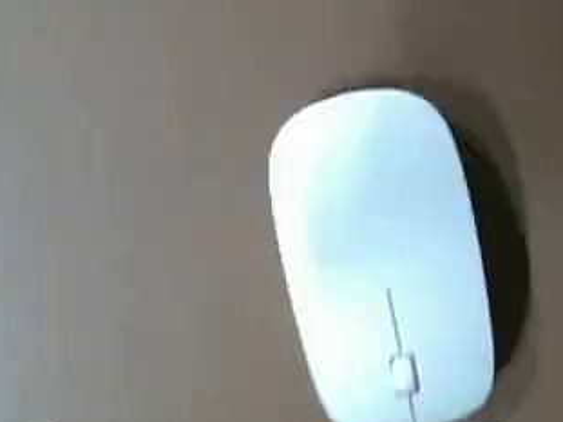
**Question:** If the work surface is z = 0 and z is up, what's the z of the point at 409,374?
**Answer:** About 17 mm.

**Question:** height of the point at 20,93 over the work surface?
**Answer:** About 0 mm.

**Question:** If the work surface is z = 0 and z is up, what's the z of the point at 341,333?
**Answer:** About 17 mm.

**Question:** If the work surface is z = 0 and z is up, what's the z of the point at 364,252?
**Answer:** About 17 mm.

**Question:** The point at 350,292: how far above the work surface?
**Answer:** About 17 mm.

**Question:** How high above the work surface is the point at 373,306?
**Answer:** About 17 mm.

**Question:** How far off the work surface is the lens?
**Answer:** About 221 mm.

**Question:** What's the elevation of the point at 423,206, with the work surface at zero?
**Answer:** About 17 mm.

